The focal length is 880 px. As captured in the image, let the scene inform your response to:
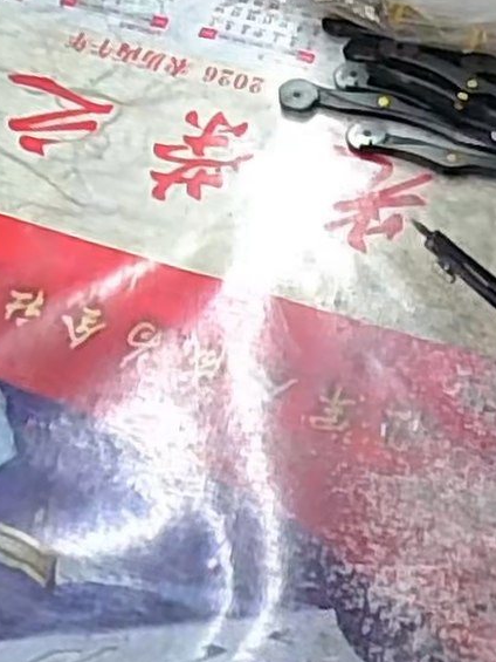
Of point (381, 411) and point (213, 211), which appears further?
point (213, 211)

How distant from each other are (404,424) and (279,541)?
6.3 centimetres

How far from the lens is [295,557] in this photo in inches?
12.99

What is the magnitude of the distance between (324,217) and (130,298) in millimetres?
91

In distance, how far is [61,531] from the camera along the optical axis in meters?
0.343

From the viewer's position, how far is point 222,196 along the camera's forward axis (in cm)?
39.7

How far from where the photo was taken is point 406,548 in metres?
0.329

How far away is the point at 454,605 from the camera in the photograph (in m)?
0.320

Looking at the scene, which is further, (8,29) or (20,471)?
(8,29)

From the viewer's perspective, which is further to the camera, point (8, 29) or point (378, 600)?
point (8, 29)

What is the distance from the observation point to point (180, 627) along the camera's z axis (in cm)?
32.7

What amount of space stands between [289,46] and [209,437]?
201mm

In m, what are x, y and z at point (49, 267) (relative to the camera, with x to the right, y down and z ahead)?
(-0.085, -0.029, 0.389)

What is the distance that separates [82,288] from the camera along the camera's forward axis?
0.384 m

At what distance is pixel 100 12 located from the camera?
0.448m

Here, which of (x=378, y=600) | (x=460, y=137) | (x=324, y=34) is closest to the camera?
(x=378, y=600)

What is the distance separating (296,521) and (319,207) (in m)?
0.134

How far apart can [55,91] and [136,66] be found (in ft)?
0.137

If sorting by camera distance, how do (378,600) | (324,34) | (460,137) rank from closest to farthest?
(378,600), (460,137), (324,34)

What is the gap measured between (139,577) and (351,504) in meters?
0.078

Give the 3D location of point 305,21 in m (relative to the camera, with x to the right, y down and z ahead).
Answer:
(0.029, -0.158, 0.431)

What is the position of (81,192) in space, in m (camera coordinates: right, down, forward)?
(-0.076, -0.064, 0.403)

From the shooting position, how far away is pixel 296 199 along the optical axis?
0.394 meters
